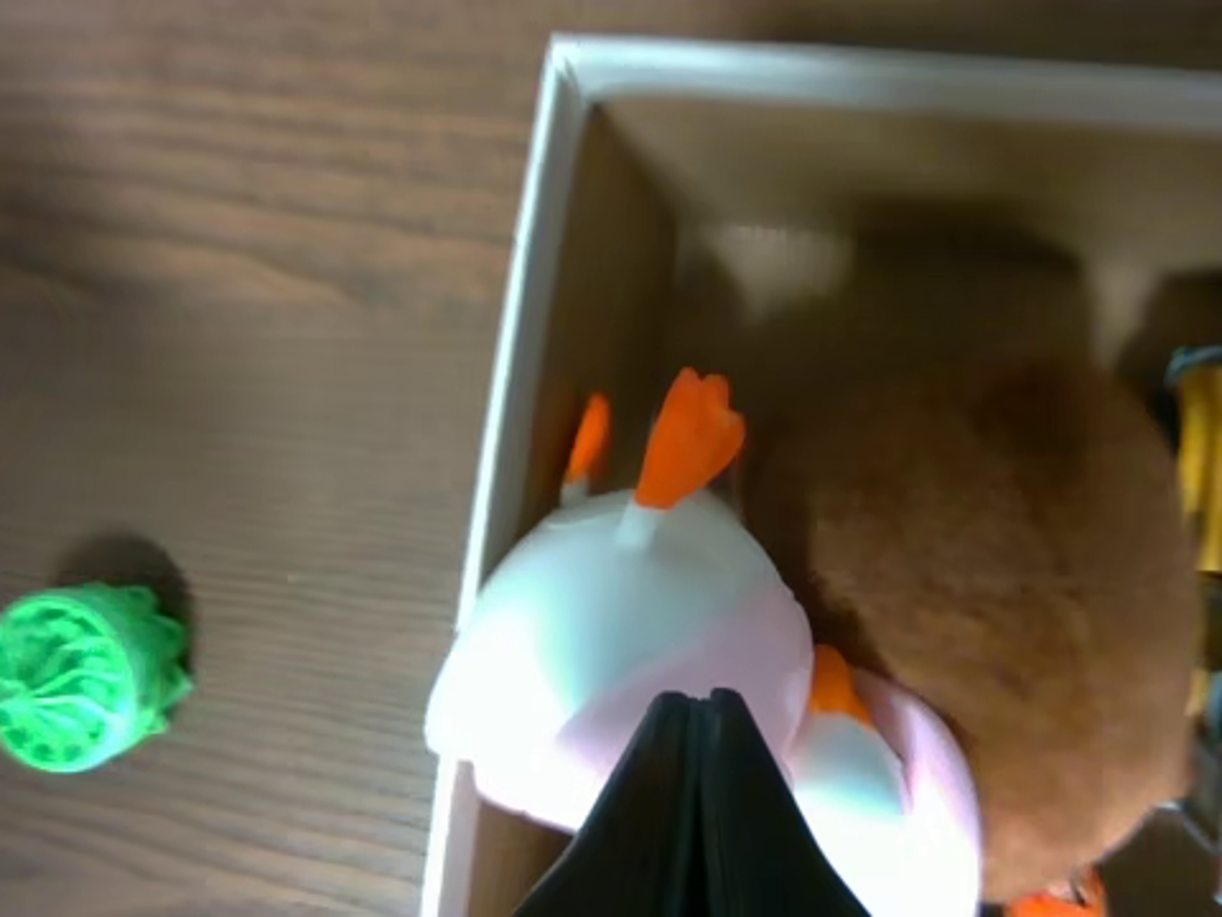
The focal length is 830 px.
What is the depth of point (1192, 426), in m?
0.17
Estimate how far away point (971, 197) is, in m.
0.17
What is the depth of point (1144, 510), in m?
0.13
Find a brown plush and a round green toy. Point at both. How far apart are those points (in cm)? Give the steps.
Brown plush: pixel (963, 518), depth ≈ 13.3 cm
Round green toy: pixel (80, 676), depth ≈ 22.7 cm
Offset in the image plane ≈ 21.9 cm
Depth offset = 22.7 − 13.3 = 9.4 cm
Total distance = √(offset in the image plane² + depth offset²) = √(21.9² + 9.4²) = 23.8 cm
